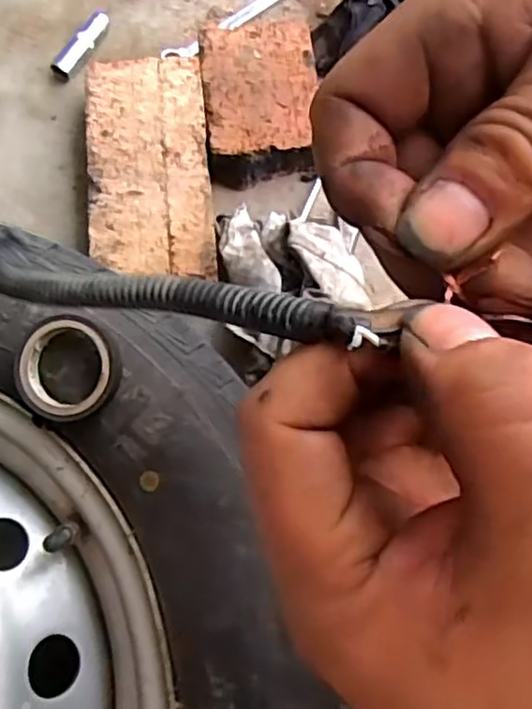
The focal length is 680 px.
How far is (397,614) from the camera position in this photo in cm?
13.6

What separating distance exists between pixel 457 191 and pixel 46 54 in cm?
64.9

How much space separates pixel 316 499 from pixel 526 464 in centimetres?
4.4

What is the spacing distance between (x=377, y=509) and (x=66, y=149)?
58.5 centimetres

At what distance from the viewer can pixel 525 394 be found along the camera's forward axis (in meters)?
0.12

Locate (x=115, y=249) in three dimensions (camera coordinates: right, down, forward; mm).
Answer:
(-129, -90, 569)

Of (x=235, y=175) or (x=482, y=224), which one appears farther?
(x=235, y=175)

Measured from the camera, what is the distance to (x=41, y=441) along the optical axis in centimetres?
40.2

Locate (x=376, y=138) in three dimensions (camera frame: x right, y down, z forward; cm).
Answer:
(2.6, -5.2, 15.9)

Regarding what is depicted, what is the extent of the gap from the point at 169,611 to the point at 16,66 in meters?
0.55

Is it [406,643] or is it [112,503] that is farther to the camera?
[112,503]

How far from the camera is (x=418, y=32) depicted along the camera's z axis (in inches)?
5.98

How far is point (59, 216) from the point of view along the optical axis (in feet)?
2.04

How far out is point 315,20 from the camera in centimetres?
68.6

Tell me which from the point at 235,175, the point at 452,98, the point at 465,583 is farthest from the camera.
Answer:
the point at 235,175

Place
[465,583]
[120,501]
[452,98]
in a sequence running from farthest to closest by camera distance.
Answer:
[120,501] → [452,98] → [465,583]

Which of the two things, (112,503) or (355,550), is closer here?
(355,550)

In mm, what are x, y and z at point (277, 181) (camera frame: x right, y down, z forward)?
(11, -159, 609)

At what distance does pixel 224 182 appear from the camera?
1.992 ft

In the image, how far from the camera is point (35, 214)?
2.036ft

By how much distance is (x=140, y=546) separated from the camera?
390 mm

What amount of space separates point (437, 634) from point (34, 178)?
0.60 m
